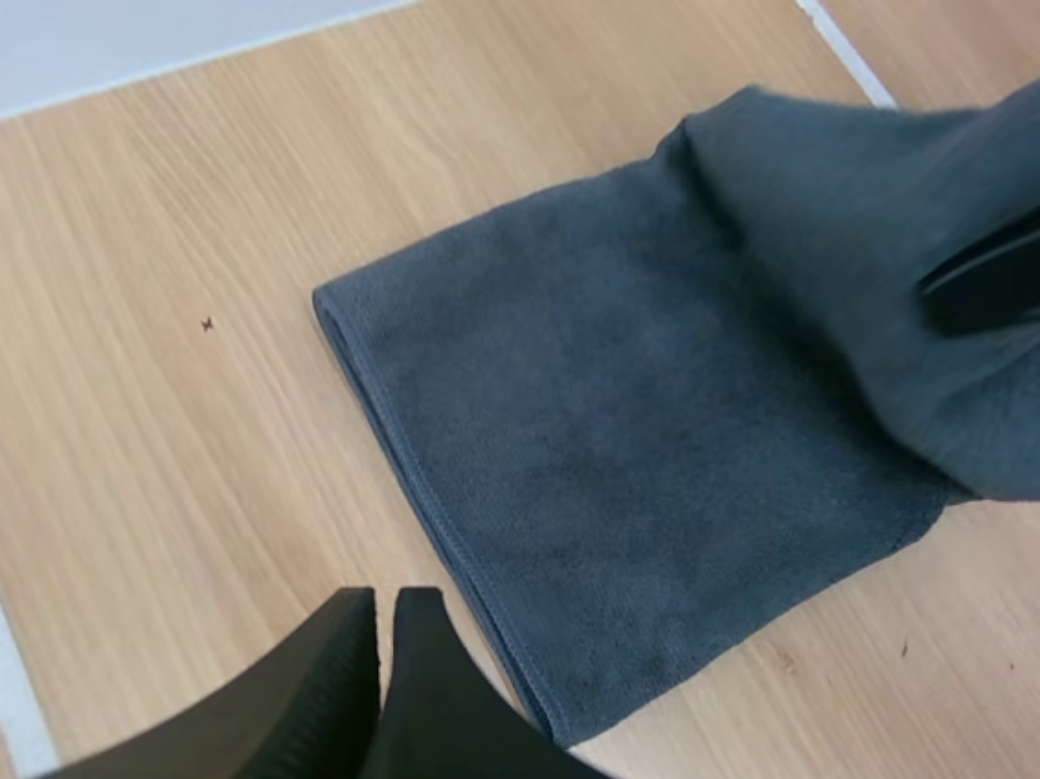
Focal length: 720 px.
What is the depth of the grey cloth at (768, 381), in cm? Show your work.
Real size ≈ 18.7 cm
Endpoints: (654, 157), (862, 566)
Size in pixels = √((862 - 654)² + (566 - 157)²) = 459 px
Distance from the camera = focal length × real size / size in pixels = 720 × 18.7 / 459 = 29.3 cm
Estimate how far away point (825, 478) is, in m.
0.27
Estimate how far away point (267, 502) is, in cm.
25.4
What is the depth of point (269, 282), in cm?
27.9
